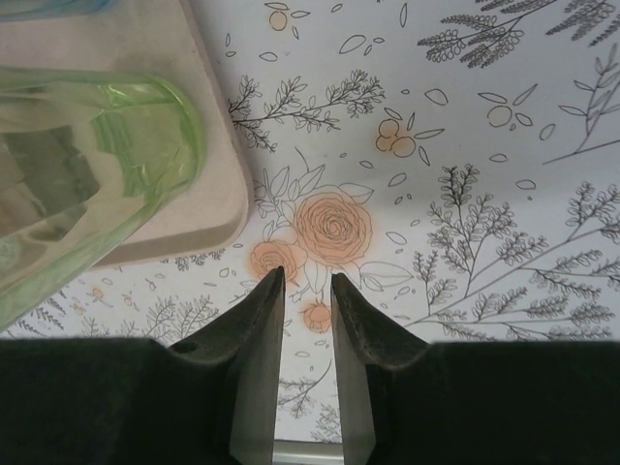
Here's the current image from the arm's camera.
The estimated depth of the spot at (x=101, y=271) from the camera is 10.1 in.
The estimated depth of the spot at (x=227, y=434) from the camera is 2.4 in.
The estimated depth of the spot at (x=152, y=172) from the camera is 5.9 in.
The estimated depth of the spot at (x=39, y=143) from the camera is 4.1 in.
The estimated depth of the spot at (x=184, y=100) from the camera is 6.9 in.
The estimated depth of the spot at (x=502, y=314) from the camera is 6.9 in.
